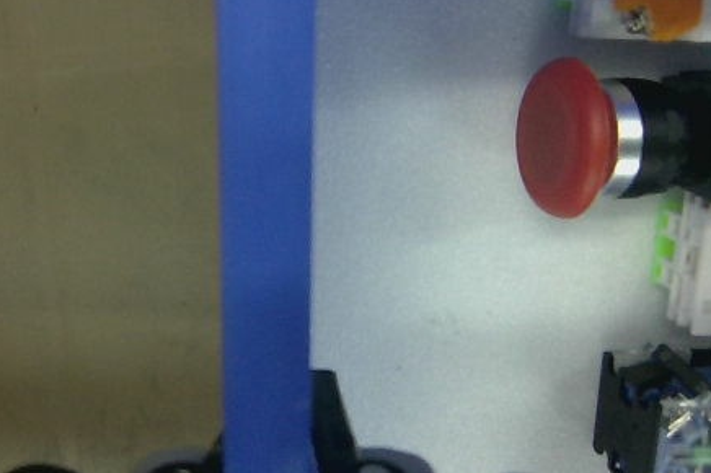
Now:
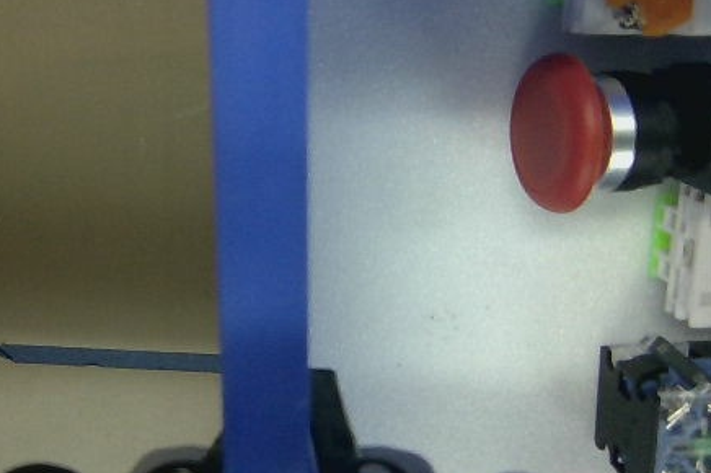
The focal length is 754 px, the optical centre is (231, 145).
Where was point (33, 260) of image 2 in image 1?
out of view
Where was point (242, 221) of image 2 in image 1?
moved
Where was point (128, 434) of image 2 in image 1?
out of view
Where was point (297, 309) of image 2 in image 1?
moved
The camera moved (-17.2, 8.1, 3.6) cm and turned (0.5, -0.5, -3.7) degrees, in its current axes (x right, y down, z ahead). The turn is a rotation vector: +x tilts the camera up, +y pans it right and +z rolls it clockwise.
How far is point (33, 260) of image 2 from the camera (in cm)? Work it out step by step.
Same point in image 1: out of view, so can't triangulate
Depth by eye ≈ 36.6 cm
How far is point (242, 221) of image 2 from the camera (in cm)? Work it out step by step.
Same point in image 1: it moved, so can't triangulate
Depth by eye ≈ 9.2 cm
